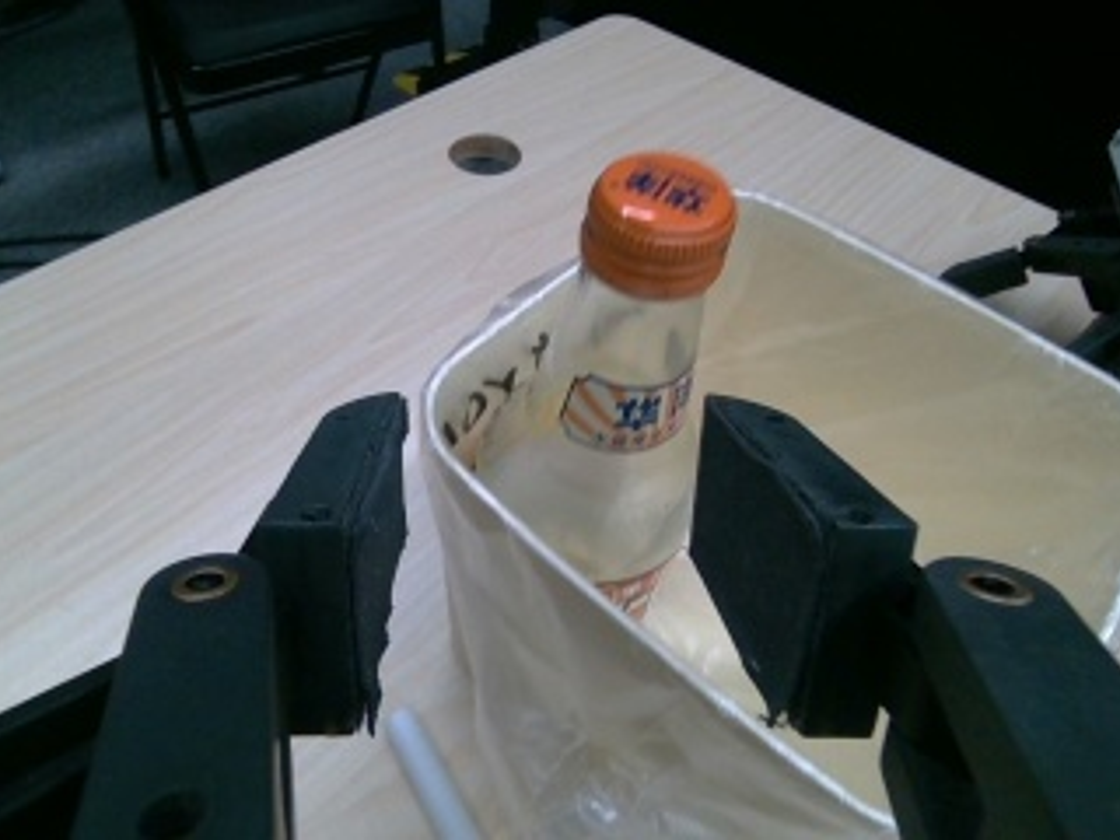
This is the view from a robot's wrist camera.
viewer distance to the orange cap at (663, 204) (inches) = 5.6
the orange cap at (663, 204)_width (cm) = 2.8
